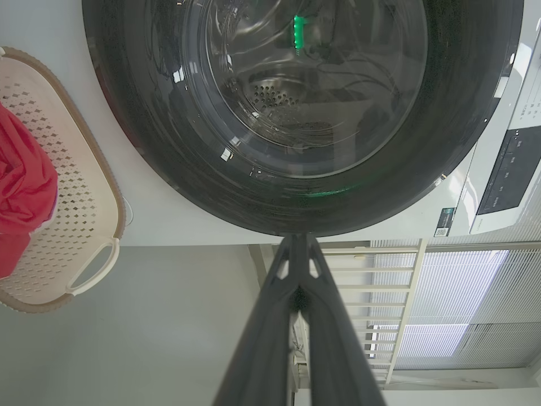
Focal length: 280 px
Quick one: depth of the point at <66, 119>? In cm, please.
about 44.0 cm

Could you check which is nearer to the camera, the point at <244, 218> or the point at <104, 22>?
the point at <104, 22>

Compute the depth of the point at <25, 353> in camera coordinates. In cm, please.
about 46.6 cm

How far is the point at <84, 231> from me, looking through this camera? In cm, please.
about 49.8 cm

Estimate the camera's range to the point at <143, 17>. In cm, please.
about 33.8 cm

